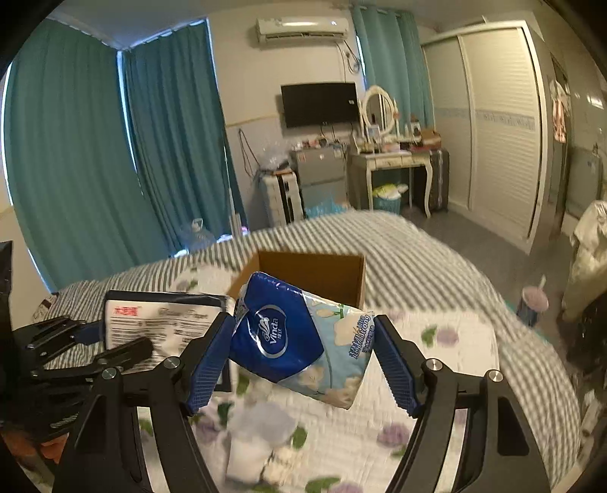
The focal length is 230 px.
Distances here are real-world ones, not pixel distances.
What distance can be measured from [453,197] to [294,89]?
204.7cm

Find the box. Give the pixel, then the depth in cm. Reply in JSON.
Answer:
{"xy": [314, 271], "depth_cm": 47.3}

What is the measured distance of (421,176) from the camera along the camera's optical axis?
7.006 feet

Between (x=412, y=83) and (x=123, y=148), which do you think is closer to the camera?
(x=123, y=148)

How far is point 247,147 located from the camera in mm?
1978

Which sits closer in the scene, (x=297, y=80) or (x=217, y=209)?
(x=297, y=80)

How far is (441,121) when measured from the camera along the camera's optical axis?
6.539 feet

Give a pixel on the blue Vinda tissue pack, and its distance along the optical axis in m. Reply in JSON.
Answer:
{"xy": [299, 345], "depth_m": 0.099}

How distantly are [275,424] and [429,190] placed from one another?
2.454 m

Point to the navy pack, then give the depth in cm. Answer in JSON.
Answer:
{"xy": [163, 322], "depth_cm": 15.1}

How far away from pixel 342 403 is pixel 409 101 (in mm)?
2786

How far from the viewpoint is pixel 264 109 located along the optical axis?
6.033 feet

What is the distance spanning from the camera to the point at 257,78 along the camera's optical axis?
1.681 meters

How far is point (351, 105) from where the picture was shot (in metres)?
1.912

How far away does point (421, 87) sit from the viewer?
1880 mm

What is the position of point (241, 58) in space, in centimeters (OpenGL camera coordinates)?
(-56.7, 181.9, -154.8)

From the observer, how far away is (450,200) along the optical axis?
2.265 m

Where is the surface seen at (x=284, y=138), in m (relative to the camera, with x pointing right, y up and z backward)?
(-0.170, 1.086, -1.995)

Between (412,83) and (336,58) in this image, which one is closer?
(336,58)

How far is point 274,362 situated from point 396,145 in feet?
7.649
